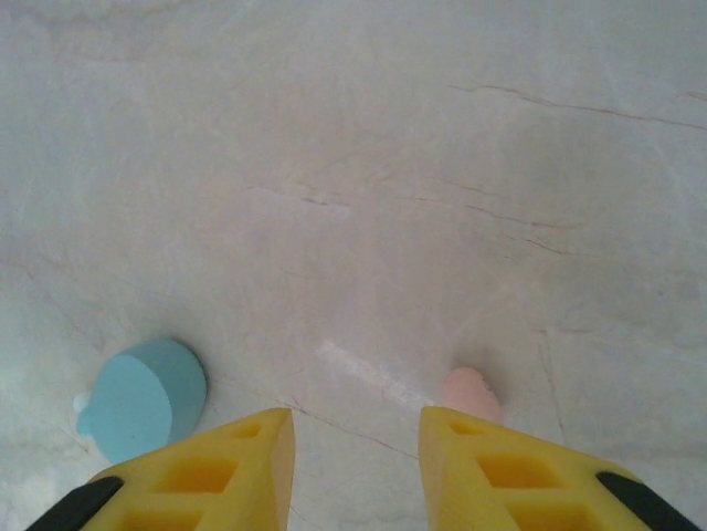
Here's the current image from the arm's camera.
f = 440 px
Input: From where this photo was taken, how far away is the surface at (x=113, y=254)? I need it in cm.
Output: 19.0
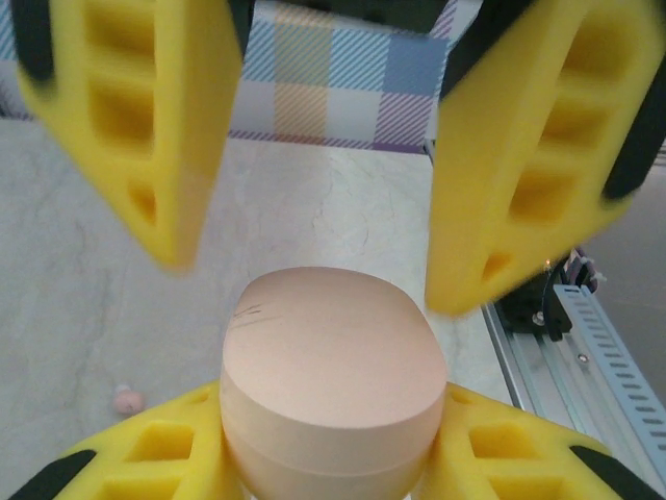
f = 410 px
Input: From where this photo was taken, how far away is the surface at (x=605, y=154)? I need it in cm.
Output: 6.8
